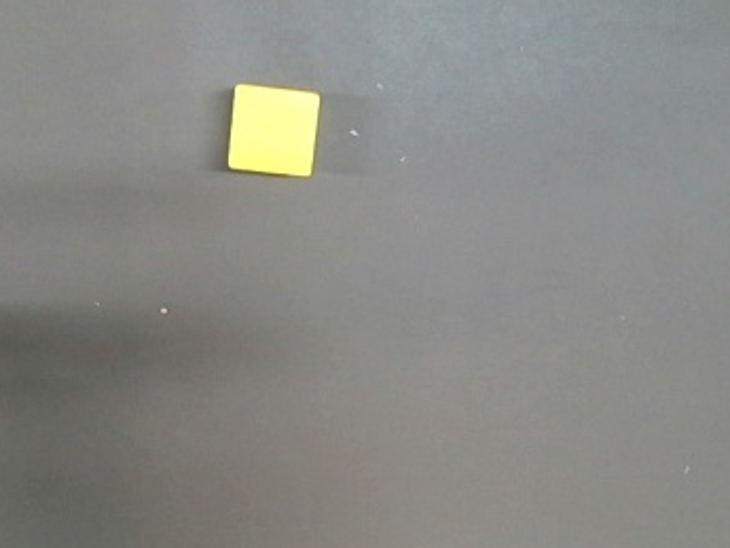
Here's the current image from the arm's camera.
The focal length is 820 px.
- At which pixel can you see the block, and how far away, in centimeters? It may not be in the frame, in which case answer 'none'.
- column 274, row 134, 48 centimetres
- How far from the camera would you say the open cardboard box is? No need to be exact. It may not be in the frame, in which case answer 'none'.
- none
